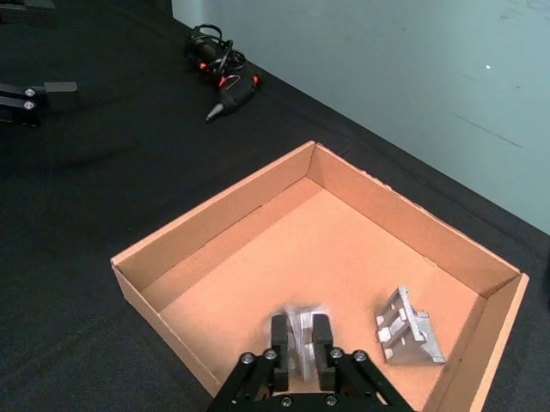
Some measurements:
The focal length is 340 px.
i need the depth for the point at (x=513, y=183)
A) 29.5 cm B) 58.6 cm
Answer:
B
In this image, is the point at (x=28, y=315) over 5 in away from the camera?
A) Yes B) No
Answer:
A
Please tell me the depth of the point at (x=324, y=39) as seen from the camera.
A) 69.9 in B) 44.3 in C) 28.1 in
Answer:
C
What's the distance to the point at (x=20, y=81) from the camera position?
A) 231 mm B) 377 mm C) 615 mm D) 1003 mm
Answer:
B
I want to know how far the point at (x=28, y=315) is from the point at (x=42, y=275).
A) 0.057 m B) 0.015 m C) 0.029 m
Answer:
C
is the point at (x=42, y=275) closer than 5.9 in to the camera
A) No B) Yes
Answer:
A
